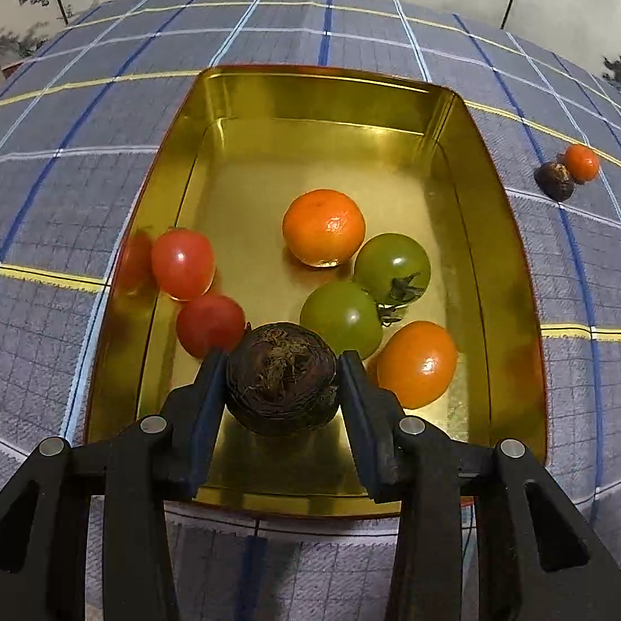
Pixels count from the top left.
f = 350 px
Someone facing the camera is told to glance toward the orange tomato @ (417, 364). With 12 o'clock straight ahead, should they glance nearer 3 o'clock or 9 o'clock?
9 o'clock
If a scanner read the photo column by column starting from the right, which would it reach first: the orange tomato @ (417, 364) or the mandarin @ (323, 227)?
the orange tomato
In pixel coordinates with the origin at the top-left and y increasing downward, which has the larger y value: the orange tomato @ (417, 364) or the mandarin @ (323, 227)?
the orange tomato
